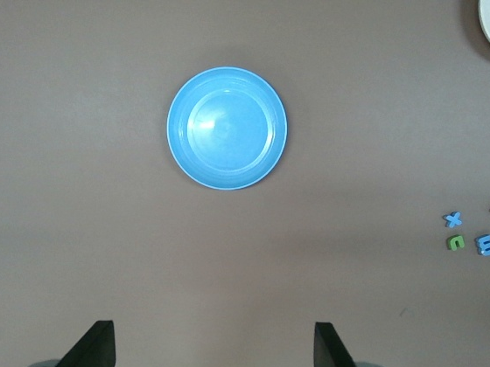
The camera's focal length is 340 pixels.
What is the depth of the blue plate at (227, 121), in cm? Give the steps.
Real size ~ 19.8 cm
Edges: (227, 67), (227, 189)
Apparent size = 189 - 67 = 122 px
Distance = focal length * real size / apparent size = 340 * 19.8 / 122 = 55.2 cm
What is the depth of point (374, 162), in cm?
59.2
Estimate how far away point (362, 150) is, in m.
0.589
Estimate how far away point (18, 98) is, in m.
0.582
